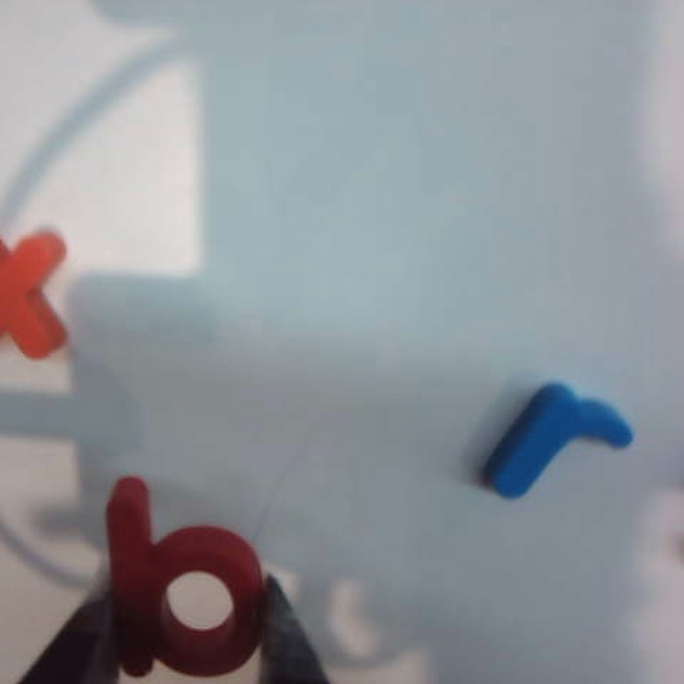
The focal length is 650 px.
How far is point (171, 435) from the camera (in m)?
0.133
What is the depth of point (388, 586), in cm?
14.0
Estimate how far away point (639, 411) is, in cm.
12.1
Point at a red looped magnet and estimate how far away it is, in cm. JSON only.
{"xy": [146, 566], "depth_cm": 9.5}
